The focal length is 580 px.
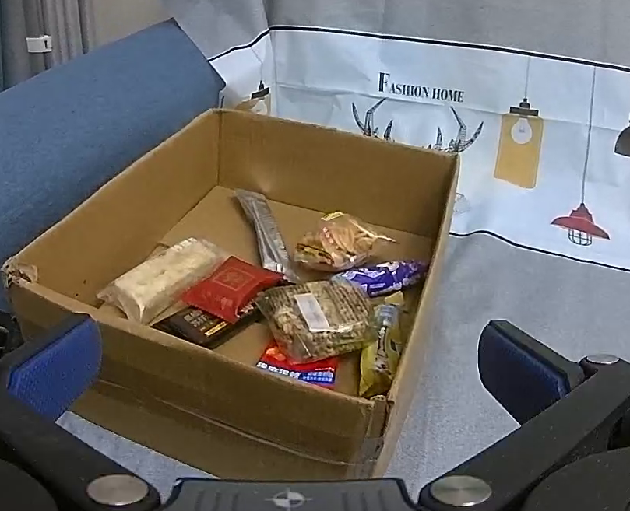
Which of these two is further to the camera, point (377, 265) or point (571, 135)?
point (571, 135)

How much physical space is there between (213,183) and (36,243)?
28.7 cm

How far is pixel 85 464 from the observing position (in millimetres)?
64

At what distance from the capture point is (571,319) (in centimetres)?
55.0

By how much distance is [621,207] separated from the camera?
0.692 m

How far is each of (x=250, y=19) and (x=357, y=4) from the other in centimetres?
15.5

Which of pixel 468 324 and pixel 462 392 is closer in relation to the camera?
pixel 462 392

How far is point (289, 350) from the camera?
43.8cm

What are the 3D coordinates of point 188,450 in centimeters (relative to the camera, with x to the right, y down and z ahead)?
(-8.8, 14.0, 39.2)

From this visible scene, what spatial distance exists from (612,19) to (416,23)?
0.932ft

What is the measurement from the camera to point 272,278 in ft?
1.656

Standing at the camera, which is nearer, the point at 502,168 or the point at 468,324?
the point at 468,324

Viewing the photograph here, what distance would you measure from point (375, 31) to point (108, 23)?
0.667 meters

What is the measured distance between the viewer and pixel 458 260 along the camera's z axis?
0.630 meters

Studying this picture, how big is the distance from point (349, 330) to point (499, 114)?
18.74 inches

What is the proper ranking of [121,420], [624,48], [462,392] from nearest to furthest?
[121,420] < [462,392] < [624,48]

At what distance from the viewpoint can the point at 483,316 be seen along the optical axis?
554 mm

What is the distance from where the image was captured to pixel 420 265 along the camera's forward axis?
1.739 ft

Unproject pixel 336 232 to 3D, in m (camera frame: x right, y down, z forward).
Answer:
(0.020, -0.021, 0.536)

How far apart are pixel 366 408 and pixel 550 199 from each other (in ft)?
1.707

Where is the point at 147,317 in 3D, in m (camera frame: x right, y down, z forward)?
(-0.137, 0.053, 0.468)

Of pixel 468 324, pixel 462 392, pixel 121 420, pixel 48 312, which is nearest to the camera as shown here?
pixel 48 312

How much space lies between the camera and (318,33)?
0.793 metres
